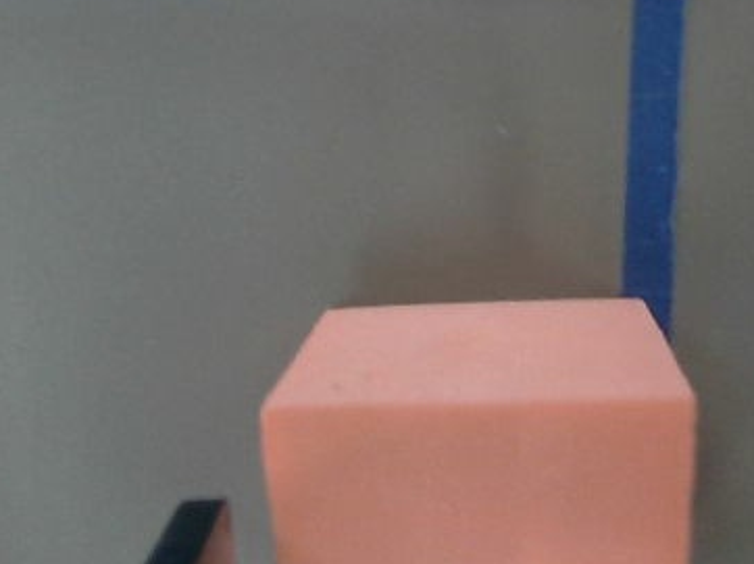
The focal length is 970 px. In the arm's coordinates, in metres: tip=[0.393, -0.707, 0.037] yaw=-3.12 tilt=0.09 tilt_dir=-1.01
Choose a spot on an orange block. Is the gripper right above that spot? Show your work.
Orange block: at (478, 467)
Spot straight below the gripper: (519, 517)
Gap right in the picture ≈ -0.006 m
Gap up in the picture ≈ 0.018 m
Picture right, in the arm's axes = (cos(yaw), sin(yaw)) = (cos(-3.12), sin(-3.12)) = (-1.000, -0.022)
Picture up, in the arm's axes = (-sin(yaw), cos(yaw)) = (0.022, -1.000)
Move = gap right × picture right + gap up × picture up = -0.006 × (-1.000, -0.022) + 0.018 × (0.022, -1.000) = (0.006, -0.018) m
Target = tip + move = (0.393, -0.707) + (0.006, -0.018) = (0.399, -0.725) m
Length of the move = √(0.006² + (-0.018)²) = 0.019 m
Lined up (within 0.02 m)? 0.019 < 0.02, so yes
